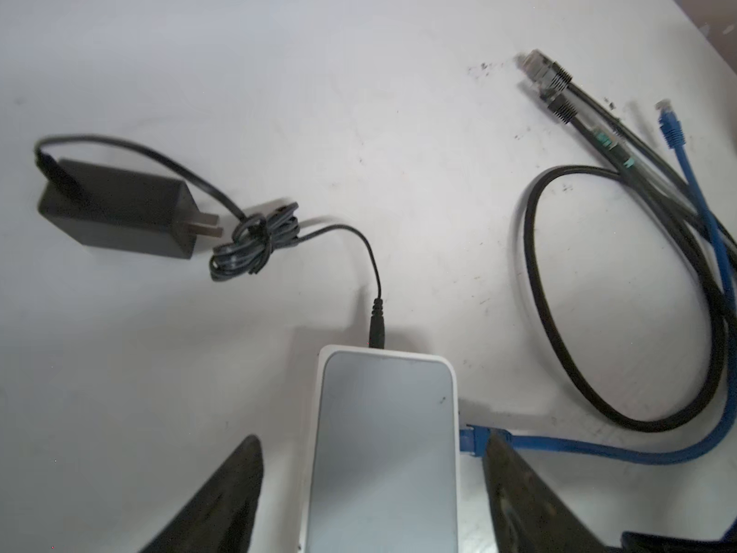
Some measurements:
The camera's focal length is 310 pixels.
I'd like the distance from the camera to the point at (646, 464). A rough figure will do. Estimated at 0.19 metres.
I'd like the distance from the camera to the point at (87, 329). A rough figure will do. Estimated at 0.14 metres.
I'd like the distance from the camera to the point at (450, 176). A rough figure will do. Estimated at 0.22 metres.
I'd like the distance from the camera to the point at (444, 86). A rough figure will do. Estimated at 0.25 metres.
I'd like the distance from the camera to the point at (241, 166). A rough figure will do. Estimated at 0.19 metres.
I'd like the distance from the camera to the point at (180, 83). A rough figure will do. Estimated at 0.19 metres.
